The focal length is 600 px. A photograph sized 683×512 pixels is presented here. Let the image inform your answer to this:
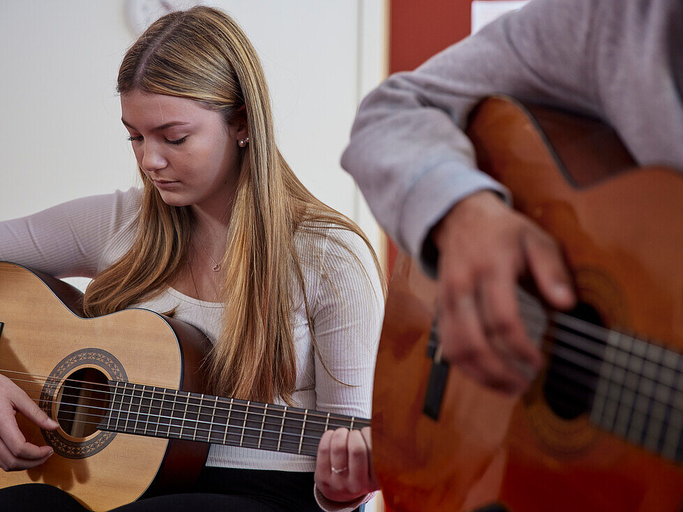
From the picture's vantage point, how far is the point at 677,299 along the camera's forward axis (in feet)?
1.38

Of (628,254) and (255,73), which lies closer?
(628,254)

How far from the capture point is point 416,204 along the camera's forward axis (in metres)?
0.52

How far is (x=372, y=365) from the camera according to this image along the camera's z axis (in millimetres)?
1149

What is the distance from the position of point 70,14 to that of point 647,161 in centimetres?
236

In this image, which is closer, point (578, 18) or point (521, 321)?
point (521, 321)

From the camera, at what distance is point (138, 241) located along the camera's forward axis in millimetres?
1285

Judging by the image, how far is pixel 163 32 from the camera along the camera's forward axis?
3.92 ft

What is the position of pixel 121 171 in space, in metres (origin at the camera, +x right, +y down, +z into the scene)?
(-0.84, -0.32, 2.26)

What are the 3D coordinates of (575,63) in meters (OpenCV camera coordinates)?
(0.22, -0.18, 0.57)

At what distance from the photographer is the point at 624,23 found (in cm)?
53

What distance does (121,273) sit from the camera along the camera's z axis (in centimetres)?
126

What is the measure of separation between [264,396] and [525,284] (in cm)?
71

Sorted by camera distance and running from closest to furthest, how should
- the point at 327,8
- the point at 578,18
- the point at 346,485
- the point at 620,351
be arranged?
the point at 620,351 < the point at 578,18 < the point at 346,485 < the point at 327,8

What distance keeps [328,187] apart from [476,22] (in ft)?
2.50

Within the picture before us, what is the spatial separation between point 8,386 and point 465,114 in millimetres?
976

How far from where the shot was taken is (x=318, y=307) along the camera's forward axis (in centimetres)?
116

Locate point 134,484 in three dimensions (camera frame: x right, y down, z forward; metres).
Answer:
(-0.35, 0.39, 1.01)

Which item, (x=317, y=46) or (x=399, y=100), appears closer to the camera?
(x=399, y=100)

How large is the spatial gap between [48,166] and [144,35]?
130cm

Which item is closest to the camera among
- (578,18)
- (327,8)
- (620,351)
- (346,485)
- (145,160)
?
(620,351)

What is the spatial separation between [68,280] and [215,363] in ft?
4.69

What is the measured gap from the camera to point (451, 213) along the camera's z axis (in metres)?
0.50
